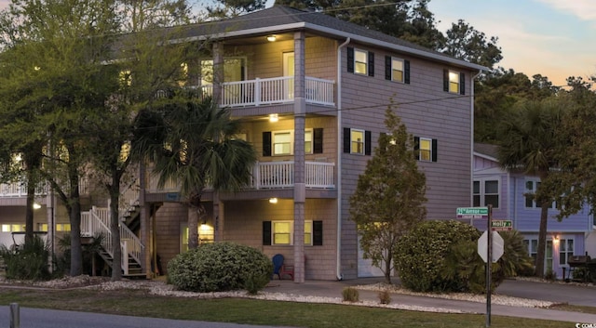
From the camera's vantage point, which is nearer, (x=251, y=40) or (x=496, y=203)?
(x=251, y=40)

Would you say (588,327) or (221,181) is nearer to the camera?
(588,327)

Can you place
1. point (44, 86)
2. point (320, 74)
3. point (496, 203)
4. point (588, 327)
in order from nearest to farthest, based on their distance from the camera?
point (588, 327), point (44, 86), point (320, 74), point (496, 203)

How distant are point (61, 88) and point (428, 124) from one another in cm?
1589

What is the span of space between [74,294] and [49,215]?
27.9 ft

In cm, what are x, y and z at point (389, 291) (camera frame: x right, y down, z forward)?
(293, 407, 2723)

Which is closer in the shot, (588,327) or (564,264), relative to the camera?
(588,327)

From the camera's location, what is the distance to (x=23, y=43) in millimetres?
28500

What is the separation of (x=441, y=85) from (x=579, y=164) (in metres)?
8.63

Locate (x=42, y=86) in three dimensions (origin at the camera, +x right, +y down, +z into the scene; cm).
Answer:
(-821, -248, 2739)

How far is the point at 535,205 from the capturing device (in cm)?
4209

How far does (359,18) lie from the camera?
56688 mm

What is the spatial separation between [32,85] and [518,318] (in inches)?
654

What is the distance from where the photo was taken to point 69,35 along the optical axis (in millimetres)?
27703

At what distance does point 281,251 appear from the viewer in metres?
33.1

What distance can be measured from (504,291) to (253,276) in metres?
8.44

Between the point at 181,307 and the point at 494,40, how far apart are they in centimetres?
4831

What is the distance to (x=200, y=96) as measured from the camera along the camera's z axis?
30641mm

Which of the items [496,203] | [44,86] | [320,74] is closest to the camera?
[44,86]

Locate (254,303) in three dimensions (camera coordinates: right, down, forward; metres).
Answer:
(-1.19, 3.84, 23.44)

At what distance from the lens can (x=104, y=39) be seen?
28.8 meters

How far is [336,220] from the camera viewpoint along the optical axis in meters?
32.2

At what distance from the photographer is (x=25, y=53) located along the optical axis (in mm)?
27922
